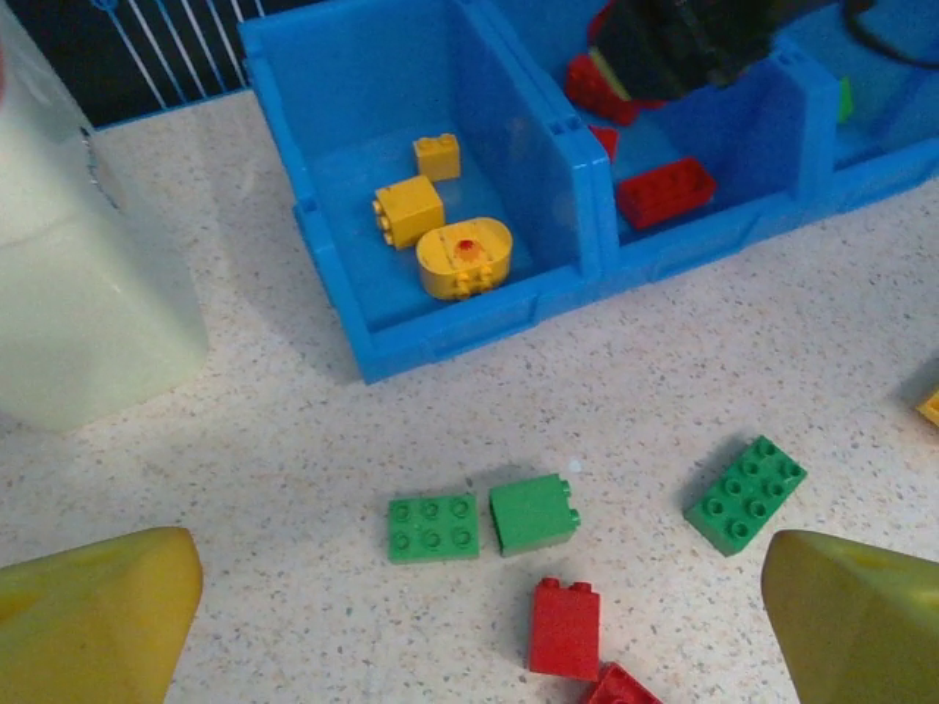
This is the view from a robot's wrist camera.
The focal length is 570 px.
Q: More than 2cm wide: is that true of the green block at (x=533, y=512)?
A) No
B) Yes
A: B
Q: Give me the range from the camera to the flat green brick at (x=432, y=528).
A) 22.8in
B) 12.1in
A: B
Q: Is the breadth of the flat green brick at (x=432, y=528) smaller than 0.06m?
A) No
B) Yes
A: B
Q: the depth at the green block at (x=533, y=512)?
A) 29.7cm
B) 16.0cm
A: A
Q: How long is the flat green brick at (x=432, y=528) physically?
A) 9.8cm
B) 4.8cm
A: B
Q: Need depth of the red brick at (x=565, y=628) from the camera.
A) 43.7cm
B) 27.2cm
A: B
